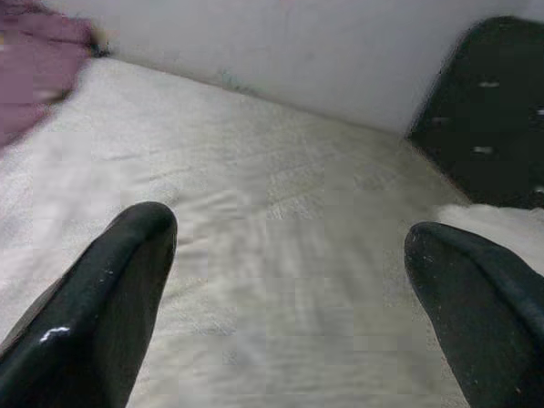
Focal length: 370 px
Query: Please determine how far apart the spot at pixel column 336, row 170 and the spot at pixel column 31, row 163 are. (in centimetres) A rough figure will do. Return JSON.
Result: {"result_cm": 77}
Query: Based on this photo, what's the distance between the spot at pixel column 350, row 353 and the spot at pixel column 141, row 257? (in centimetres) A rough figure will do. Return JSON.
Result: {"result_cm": 54}
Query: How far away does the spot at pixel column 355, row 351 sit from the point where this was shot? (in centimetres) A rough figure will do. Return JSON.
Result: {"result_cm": 56}
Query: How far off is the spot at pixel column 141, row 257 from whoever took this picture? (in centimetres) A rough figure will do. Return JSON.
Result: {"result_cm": 8}
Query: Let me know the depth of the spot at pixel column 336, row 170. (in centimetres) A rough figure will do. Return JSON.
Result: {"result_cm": 110}
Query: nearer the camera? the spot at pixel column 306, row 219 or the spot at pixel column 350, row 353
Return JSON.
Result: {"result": "spot at pixel column 350, row 353"}
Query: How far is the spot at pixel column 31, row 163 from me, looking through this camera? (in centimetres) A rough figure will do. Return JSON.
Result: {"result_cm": 69}
